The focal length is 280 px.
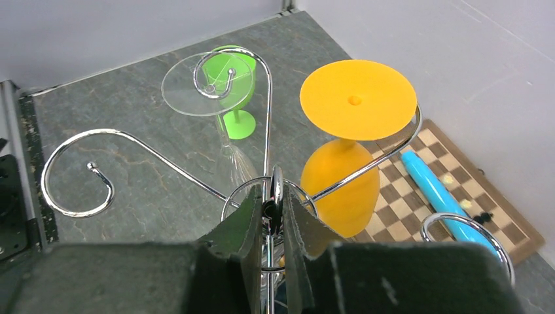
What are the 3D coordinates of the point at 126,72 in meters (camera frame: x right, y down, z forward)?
(-0.347, -0.198, 0.652)

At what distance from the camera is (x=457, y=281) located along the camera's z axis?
31 mm

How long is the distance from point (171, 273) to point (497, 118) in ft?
1.941

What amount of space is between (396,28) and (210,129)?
16.98 inches

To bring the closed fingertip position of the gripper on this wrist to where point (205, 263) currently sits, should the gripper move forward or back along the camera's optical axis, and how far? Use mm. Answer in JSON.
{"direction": "back", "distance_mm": 110}

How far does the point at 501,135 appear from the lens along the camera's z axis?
47.9 cm

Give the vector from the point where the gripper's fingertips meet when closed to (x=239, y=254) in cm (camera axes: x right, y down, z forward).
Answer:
(-0.7, 0.4, -8.6)

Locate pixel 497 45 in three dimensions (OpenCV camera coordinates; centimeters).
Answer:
(33.8, -17.2, 42.8)

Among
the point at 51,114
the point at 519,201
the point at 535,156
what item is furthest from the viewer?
the point at 51,114

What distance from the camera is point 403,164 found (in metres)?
0.530

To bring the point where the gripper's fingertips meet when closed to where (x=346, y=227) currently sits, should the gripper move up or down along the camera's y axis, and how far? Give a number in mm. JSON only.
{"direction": "down", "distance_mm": 51}

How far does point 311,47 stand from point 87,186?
59.0cm

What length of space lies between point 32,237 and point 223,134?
1.185 feet

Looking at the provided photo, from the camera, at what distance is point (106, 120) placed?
58.3cm

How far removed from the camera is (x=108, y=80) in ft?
2.095

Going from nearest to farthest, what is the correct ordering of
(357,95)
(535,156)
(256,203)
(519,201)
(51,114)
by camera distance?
(256,203) → (357,95) → (535,156) → (519,201) → (51,114)

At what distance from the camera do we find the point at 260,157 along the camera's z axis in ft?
1.817

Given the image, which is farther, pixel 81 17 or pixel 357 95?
pixel 81 17

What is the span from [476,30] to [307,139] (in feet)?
1.091

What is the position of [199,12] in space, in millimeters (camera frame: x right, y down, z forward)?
(-199, -380, 734)

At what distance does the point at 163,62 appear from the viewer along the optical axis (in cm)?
67.3

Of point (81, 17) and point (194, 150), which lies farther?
point (81, 17)

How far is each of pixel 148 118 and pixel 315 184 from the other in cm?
46.3

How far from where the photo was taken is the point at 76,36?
629mm

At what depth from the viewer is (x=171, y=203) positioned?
500mm

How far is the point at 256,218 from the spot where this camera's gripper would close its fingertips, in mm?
50

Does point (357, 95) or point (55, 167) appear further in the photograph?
point (55, 167)
